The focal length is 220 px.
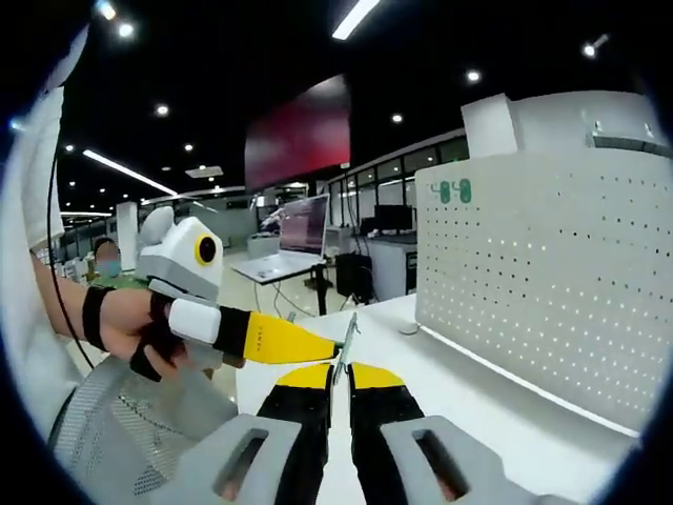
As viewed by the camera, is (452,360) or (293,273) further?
(293,273)

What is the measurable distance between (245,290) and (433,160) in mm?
4085

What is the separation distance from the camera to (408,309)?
0.61 meters

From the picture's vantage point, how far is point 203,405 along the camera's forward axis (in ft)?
0.68

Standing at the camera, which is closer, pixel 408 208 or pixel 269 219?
pixel 408 208

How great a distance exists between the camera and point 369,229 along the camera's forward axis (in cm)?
302.6

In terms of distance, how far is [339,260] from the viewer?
2836 millimetres

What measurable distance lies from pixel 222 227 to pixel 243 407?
19.286 feet

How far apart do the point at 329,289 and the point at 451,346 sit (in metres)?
2.93

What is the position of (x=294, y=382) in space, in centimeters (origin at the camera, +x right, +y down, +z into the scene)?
(-1.9, 5.1, 8.2)

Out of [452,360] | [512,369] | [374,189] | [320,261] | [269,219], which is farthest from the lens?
[374,189]

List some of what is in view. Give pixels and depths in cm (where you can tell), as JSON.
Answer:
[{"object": "laptop", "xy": [300, 226], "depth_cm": 89.4}, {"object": "thin grey-green strip", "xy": [345, 347]}, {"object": "white perforated mounting board", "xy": [547, 284]}, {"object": "grey mesh chair", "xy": [137, 431]}]

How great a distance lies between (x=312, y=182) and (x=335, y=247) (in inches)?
174.67

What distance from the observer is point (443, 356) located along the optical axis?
37.9cm

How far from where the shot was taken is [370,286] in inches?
107.77

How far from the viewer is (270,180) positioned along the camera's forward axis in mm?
817

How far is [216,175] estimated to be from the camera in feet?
16.07

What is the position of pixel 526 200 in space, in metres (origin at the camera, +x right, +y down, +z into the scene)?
(0.274, -0.088, 0.233)
